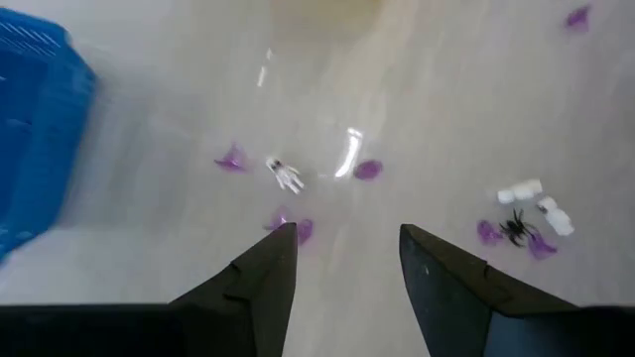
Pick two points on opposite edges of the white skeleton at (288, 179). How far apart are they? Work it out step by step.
Physical size ~ 3.5 cm
Opposite edges: (275, 157), (298, 194)
Apparent size = sqrt((298 - 275)**2 + (194 - 157)**2) = 44 px
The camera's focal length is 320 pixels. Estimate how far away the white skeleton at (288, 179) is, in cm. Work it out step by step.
Depth = focal length * physical size / apparent size = 320 * 3.5 / 44 = 25.5 cm
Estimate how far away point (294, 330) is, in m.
0.266
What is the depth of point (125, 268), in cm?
25.2
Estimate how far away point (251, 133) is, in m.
0.260
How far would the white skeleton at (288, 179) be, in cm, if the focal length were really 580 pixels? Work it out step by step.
Depth = focal length * physical size / apparent size = 580 * 3.5 / 44 = 46.1 cm
